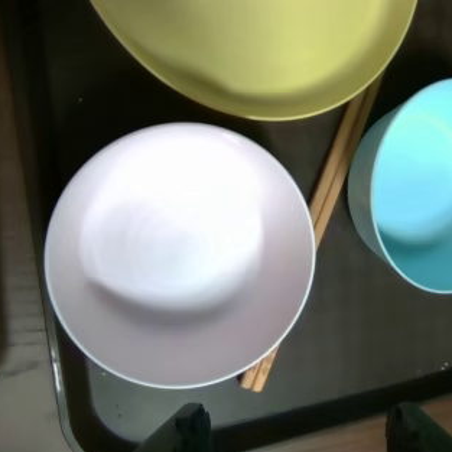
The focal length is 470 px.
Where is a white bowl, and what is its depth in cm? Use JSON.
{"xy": [179, 251], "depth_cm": 24.9}
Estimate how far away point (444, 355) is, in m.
0.344
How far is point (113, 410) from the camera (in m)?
0.252
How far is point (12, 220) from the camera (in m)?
0.219
